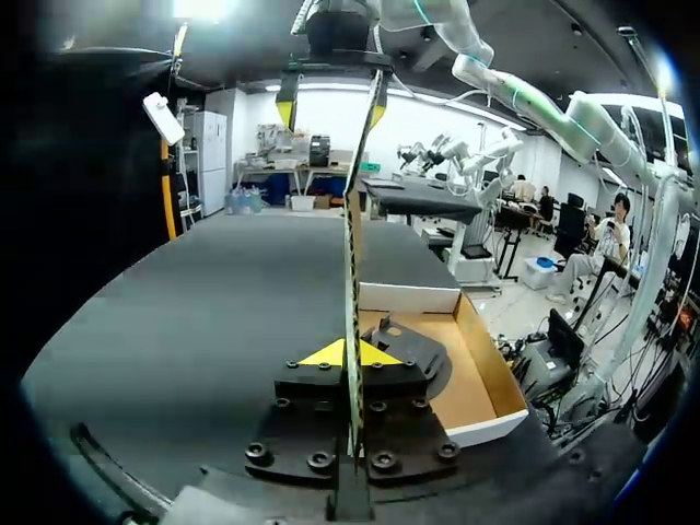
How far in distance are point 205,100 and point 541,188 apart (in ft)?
26.609

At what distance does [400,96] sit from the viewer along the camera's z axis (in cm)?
393.9

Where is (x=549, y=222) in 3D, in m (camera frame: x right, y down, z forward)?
(4.281, -0.748, 3.605)

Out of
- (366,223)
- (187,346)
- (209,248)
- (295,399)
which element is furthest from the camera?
(366,223)

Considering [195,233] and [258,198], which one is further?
[258,198]

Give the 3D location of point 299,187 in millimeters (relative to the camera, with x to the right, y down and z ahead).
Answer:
(-1041, -1373, 4344)

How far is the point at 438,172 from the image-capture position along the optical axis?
422.2 cm

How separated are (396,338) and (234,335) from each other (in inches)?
7.29

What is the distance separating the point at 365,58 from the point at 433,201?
1.208 meters

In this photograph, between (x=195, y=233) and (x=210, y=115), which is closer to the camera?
(x=195, y=233)

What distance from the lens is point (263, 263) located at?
41.2 centimetres

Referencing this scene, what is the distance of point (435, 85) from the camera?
11.761 feet

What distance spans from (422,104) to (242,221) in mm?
4949

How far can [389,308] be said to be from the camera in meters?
0.301

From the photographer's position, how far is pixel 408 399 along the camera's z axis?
0.069 meters

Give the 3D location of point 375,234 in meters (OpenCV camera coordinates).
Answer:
(0.063, -0.060, 0.610)

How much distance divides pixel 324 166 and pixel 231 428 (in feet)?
15.017

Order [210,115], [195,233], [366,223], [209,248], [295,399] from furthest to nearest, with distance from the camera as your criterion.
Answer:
[210,115] > [366,223] > [195,233] > [209,248] > [295,399]

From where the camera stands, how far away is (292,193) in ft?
14.492

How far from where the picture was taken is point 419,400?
6.8 cm

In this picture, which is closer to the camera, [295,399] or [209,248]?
[295,399]

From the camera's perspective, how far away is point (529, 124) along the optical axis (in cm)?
359.6

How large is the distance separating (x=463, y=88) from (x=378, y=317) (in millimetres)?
5432
